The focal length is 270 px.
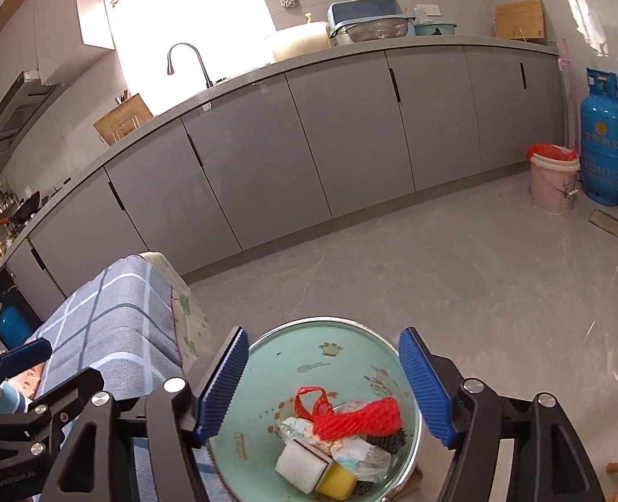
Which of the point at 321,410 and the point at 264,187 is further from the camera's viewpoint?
the point at 264,187

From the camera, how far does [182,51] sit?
1.050 meters

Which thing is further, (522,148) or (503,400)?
(522,148)

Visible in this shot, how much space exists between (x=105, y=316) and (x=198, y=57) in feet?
4.535

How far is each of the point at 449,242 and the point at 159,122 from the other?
1.205 meters

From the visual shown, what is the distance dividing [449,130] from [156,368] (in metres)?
1.296

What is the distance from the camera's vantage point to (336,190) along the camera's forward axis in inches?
44.40

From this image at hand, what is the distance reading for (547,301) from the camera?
0.569 metres

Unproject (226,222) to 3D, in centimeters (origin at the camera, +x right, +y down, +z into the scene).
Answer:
(-35.1, -12.1, 113.4)

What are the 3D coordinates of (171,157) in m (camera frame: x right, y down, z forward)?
(-0.549, -0.374, 0.958)

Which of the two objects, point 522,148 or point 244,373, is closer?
point 244,373

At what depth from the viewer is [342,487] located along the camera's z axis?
0.242 meters

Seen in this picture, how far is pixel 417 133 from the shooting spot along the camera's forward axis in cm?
102.8

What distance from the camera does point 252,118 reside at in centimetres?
93.4

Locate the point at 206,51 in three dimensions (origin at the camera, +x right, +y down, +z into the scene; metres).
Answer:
(-0.594, -1.133, 1.169)

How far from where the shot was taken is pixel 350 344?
0.960 feet

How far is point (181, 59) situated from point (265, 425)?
162.8cm

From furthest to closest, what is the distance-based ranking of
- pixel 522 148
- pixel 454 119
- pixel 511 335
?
pixel 522 148 → pixel 454 119 → pixel 511 335

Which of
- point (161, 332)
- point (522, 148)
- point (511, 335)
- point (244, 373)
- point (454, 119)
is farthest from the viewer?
point (522, 148)

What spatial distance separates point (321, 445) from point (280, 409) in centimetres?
8.7

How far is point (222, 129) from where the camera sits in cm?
93.7

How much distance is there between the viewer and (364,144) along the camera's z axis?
3.399 feet

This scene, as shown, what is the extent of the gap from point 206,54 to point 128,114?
0.546m
